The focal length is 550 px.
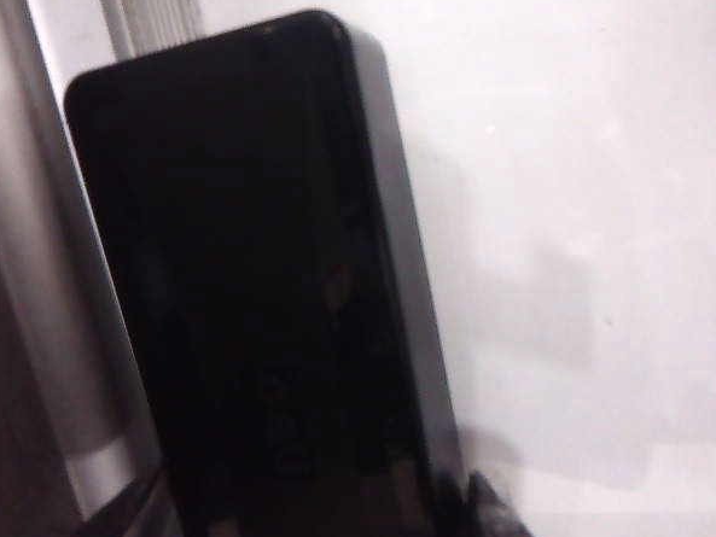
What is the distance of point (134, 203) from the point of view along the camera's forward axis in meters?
0.094

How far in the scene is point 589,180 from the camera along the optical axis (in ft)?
0.329

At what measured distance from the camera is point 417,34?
0.100 metres

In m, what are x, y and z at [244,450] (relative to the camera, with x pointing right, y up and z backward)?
(-0.021, -0.033, -0.101)

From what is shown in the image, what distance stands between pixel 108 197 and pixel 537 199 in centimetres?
7.7

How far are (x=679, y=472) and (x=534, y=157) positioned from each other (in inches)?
2.74

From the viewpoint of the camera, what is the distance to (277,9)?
0.105 m

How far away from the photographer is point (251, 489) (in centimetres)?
10.2

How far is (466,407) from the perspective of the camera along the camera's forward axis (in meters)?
0.114

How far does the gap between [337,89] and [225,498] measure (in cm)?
7.5

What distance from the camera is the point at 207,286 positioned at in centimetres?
9.5

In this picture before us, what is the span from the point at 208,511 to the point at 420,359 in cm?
4.5

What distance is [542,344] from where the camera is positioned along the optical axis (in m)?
0.109

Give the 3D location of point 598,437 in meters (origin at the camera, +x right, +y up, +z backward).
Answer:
(0.049, -0.034, -0.111)

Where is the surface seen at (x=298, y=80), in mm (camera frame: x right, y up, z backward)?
(-9, 29, -85)

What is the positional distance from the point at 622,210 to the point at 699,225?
0.045 ft

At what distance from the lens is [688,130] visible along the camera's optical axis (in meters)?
0.096

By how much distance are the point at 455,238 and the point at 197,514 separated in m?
0.068
